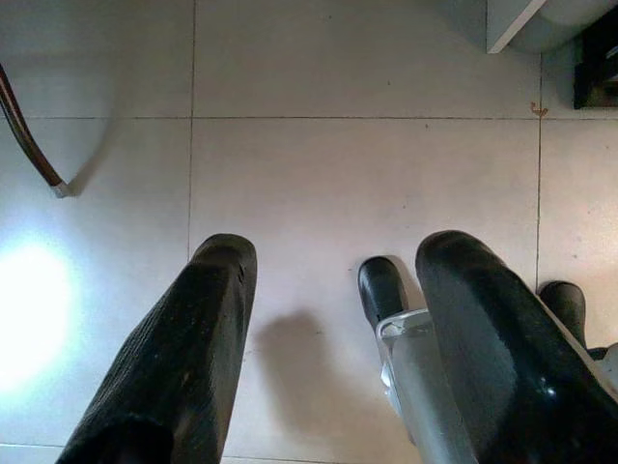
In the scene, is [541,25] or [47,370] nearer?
[541,25]

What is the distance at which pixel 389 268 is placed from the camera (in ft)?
2.024

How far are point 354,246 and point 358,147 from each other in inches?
6.40

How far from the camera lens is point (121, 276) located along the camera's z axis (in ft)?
2.232

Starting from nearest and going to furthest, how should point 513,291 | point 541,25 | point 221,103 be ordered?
point 513,291, point 541,25, point 221,103

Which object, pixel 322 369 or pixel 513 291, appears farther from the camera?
pixel 322 369

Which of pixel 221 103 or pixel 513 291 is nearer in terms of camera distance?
pixel 513 291

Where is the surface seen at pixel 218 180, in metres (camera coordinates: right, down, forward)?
(-0.161, -0.087, 0.671)

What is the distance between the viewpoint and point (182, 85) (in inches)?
26.98

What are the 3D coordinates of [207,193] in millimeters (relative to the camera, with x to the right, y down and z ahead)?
(-181, -64, 672)

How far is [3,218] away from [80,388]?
0.335 meters

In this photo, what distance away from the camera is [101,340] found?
0.677 m

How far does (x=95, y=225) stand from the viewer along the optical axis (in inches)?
27.15

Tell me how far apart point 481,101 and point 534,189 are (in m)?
0.168

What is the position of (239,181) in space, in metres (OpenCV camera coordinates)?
(-0.124, -0.085, 0.667)

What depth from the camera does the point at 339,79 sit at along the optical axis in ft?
2.155

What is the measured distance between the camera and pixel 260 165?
66.4cm

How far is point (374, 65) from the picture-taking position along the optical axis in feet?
2.144

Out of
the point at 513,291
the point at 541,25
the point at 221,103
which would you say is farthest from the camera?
the point at 221,103

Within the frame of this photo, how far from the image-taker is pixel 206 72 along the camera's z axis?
681 millimetres

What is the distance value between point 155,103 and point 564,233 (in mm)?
717

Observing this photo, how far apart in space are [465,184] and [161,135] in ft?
1.713

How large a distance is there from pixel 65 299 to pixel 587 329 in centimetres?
87.3
